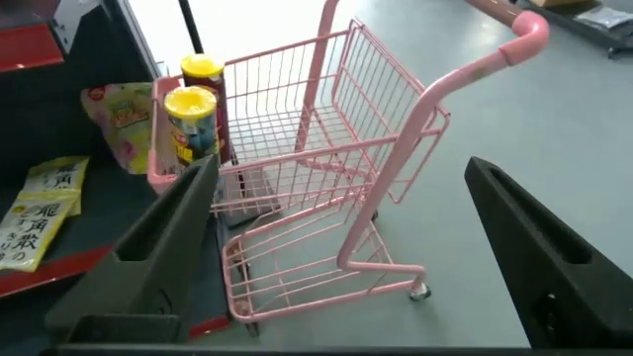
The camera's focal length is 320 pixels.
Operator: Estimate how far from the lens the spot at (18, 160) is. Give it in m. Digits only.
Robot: 0.759
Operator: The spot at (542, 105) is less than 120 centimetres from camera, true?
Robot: No
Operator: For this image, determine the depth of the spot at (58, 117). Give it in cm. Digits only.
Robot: 72.0
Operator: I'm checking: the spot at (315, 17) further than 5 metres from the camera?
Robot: No
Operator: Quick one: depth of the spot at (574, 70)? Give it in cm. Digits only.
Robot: 201.0
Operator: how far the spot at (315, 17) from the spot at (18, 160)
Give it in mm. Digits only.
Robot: 2279
